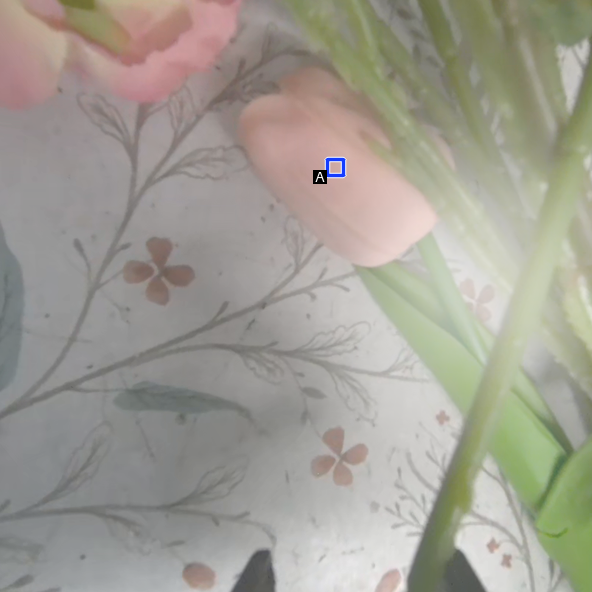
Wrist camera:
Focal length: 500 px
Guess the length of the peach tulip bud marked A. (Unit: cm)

4.1

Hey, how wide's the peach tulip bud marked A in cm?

2.6

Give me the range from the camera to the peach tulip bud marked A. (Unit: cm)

9.9

